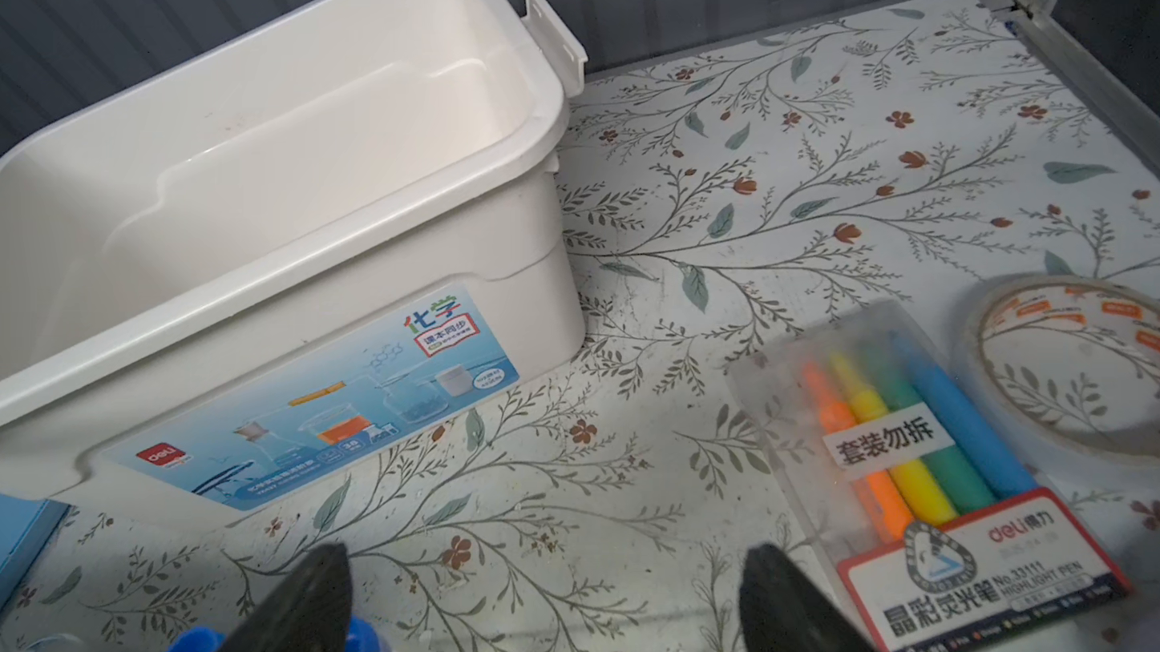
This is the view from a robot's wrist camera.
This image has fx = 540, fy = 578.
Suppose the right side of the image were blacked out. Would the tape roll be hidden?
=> Yes
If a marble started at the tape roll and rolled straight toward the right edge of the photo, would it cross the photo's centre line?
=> No
